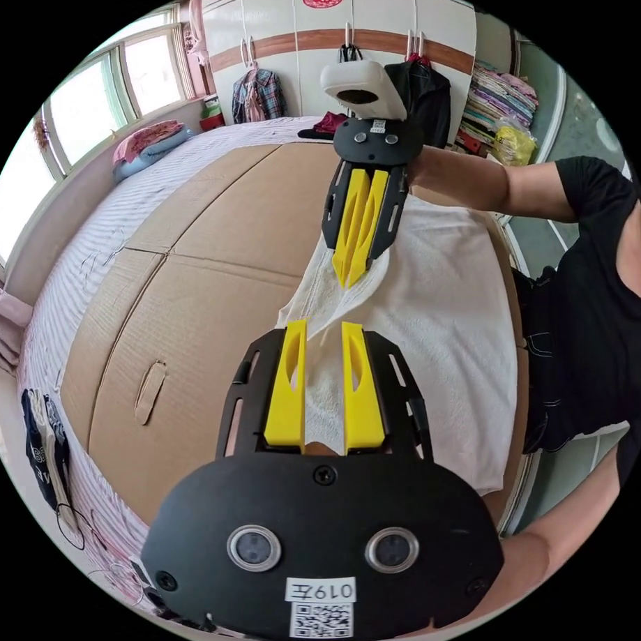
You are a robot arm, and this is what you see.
Camera-to-pixel (191,448) range (meters)? Answer in a sentence. Answer: From the look of it, pixel (191,448) is 0.252 m from the camera.
Camera-to-pixel (181,361) range (meters)? Answer in a sentence. Answer: From the look of it, pixel (181,361) is 0.320 m from the camera.
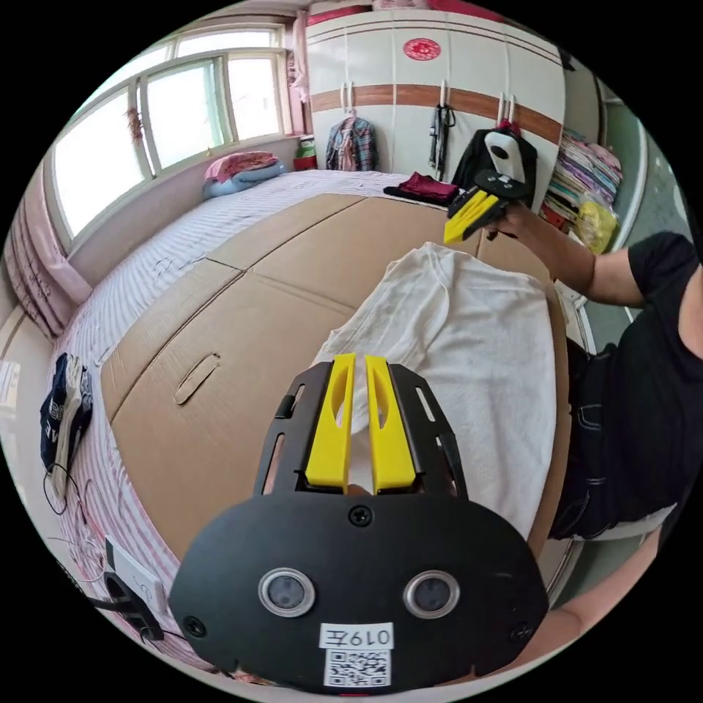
Camera-to-pixel (324,238) range (meters)? Answer in a sentence. Answer: From the look of it, pixel (324,238) is 0.673 m from the camera.
Camera-to-pixel (253,226) range (meters)? Answer in a sentence. Answer: From the look of it, pixel (253,226) is 0.816 m from the camera.
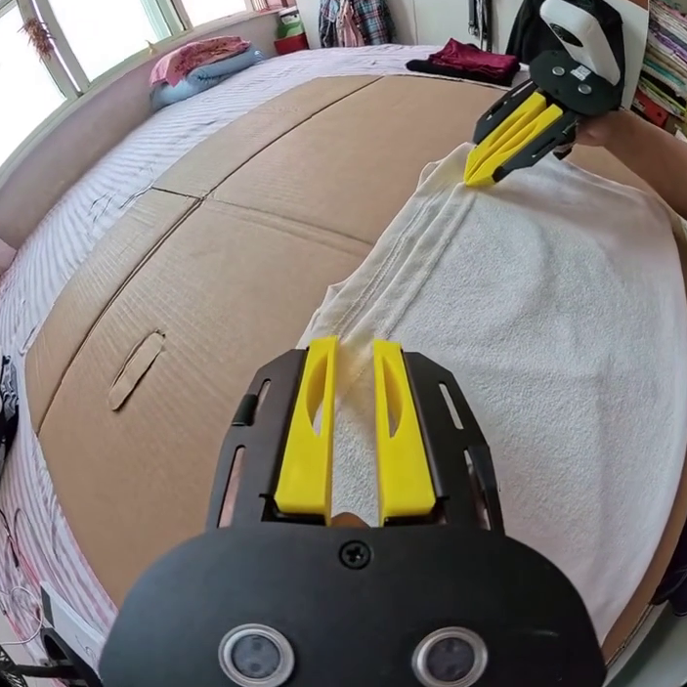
Camera-to-pixel (390,248) range (meters)? Answer in a sentence. Answer: From the look of it, pixel (390,248) is 0.325 m from the camera.
Camera-to-pixel (231,231) range (meters)? Answer in a sentence. Answer: From the look of it, pixel (231,231) is 0.427 m from the camera.
